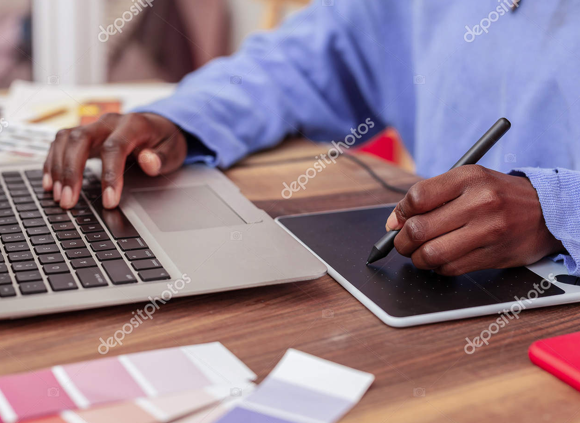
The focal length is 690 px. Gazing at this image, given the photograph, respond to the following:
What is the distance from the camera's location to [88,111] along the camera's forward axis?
3.80 ft

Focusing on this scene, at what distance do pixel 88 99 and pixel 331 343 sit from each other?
2.83ft

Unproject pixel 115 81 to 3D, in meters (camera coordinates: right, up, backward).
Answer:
(-0.73, 0.54, -2.89)

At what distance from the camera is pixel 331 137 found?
1219mm

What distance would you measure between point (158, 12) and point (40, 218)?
236 cm

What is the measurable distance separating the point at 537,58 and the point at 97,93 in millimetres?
776

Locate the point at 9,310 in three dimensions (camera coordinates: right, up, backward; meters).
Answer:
(-0.20, -0.07, -0.50)

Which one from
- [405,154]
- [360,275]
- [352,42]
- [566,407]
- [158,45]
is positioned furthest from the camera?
[158,45]

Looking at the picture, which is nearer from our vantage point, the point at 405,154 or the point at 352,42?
the point at 352,42

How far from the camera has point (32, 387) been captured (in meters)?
0.44

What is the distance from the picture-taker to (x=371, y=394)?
462mm

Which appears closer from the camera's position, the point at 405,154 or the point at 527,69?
the point at 527,69

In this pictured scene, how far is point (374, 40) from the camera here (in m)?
1.20

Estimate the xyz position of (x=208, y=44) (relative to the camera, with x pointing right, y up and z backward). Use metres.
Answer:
(-0.35, 0.72, -3.01)

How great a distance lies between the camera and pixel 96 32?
7.78ft

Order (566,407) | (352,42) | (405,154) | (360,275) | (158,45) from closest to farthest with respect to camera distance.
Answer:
(566,407) < (360,275) < (352,42) < (405,154) < (158,45)

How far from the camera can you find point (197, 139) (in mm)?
962

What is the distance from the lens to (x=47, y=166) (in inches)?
30.9

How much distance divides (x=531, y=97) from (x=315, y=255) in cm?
46

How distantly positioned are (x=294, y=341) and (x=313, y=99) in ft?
2.34

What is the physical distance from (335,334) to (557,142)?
53 cm

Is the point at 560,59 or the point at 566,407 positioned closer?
the point at 566,407

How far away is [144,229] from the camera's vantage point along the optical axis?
672 mm
